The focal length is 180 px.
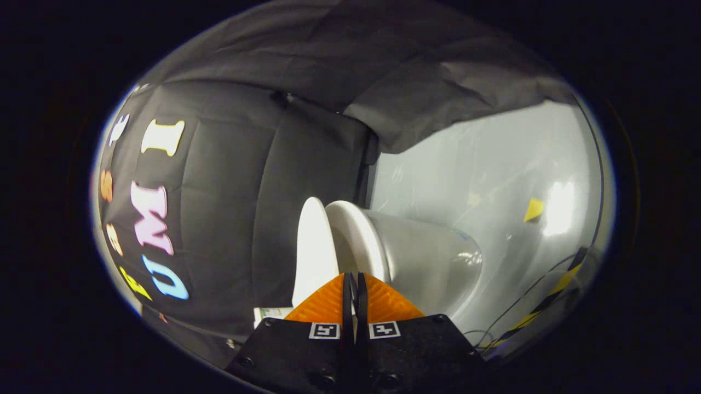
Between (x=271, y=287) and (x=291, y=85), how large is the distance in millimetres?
1028

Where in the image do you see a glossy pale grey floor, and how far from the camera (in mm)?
(493, 180), 348 mm

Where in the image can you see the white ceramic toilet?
[421,257]

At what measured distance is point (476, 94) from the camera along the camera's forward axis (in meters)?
0.35

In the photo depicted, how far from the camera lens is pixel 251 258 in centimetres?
65.3

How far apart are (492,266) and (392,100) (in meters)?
0.70

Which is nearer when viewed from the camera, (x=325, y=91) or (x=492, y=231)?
(x=492, y=231)

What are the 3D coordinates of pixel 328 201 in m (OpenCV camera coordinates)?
(-0.117, -0.016, 0.771)

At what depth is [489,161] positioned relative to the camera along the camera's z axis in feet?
1.18

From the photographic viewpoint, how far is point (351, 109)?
0.69 metres

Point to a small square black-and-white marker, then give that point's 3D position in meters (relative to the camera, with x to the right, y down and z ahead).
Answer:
[325,331], at (-0.013, 0.063, 0.058)

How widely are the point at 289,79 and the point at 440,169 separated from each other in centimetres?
66.3

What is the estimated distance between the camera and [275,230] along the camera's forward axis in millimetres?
682

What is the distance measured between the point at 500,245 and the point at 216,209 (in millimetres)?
908

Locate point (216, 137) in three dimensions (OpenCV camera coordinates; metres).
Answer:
(-0.532, -0.293, 0.486)

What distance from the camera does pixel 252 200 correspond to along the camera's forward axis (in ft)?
2.01

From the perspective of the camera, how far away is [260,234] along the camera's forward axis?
0.65 m

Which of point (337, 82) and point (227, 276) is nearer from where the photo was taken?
point (337, 82)

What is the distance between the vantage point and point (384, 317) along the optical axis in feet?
0.24

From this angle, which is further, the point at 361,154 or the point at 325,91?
the point at 361,154
